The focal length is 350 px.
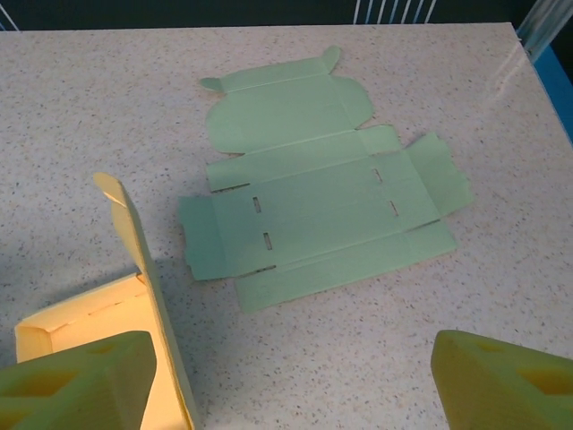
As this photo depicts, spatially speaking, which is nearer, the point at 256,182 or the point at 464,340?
the point at 464,340

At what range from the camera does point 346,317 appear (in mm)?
340

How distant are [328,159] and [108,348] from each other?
363 mm

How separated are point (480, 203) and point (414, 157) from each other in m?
0.09

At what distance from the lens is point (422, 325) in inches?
13.26

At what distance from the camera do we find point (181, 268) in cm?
35.9

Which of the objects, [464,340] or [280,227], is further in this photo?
[280,227]

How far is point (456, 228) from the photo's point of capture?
1.253ft

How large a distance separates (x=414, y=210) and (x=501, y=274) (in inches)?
4.26

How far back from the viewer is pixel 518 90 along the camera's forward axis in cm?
47.3

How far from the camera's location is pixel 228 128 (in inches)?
17.20

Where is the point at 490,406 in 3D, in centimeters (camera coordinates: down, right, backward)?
(3.7, 4.0, -6.8)

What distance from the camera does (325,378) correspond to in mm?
316

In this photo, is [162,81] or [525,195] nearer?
[525,195]

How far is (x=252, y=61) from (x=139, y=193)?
0.802 feet

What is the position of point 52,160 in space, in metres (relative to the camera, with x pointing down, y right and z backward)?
(-0.069, -0.281, -0.414)

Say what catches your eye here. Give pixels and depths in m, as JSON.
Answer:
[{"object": "flat pale-green die-cut paper sheet", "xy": [322, 197], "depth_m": 0.396}]

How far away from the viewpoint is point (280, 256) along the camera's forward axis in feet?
1.20
